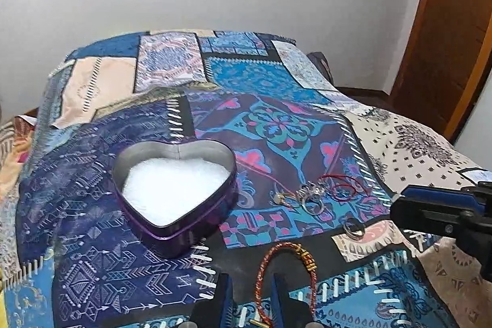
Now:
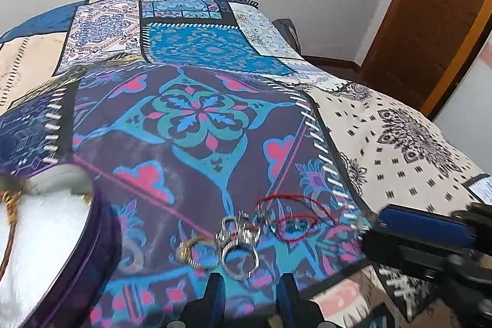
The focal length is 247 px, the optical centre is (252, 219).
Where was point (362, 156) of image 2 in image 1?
[383, 156]
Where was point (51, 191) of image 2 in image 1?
[188, 157]
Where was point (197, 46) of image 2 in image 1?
[252, 80]
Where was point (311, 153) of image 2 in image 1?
[349, 153]
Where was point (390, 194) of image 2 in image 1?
[403, 179]
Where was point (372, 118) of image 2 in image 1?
[390, 132]
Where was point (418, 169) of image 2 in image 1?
[422, 161]
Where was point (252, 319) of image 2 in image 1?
[323, 236]
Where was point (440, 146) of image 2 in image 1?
[442, 150]
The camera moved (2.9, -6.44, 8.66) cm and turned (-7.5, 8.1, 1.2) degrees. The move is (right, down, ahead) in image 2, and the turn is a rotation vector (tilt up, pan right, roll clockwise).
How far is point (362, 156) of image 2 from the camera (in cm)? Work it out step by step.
Same point in image 1: (383, 156)
Lens distortion: too large to triangulate
Estimated depth ≈ 20.2 cm
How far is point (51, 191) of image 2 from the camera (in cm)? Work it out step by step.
Same point in image 1: (188, 157)
Lens distortion: too large to triangulate
Estimated depth ≈ 10.3 cm
